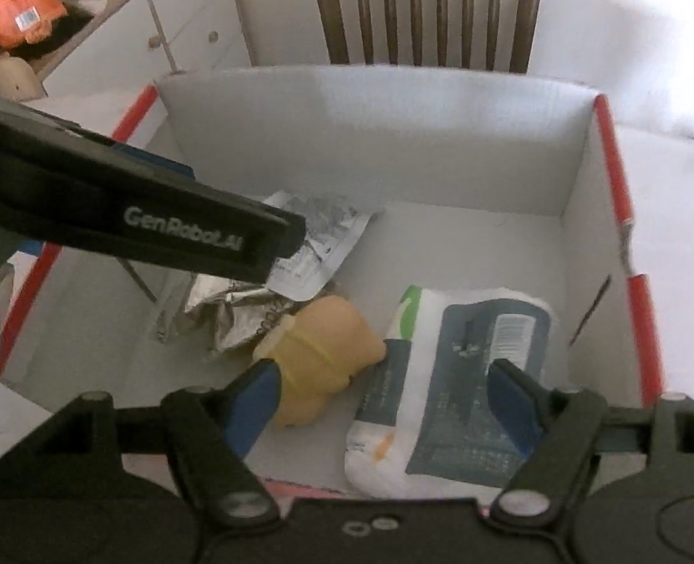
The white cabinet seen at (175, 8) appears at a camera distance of 0.751 m.
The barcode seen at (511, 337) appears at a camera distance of 0.204 m.
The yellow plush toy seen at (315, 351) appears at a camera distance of 0.224 m.
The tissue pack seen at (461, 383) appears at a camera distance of 0.212 m.
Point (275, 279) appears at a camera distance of 0.250 m.
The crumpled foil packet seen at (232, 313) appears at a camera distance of 0.249 m.
